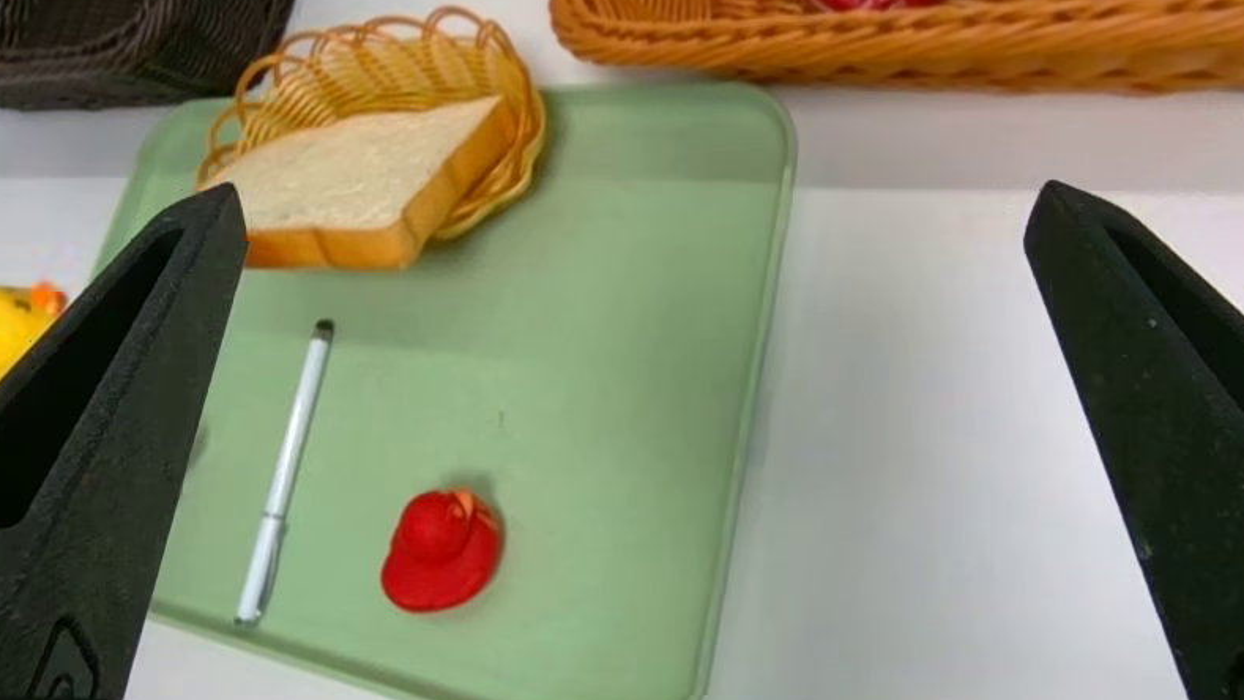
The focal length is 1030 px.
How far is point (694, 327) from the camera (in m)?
0.405
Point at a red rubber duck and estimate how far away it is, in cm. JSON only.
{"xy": [442, 563], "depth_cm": 38.2}
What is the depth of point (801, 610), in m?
0.347
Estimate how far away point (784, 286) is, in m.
0.397
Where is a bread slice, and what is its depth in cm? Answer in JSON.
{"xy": [350, 185], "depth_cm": 41.5}
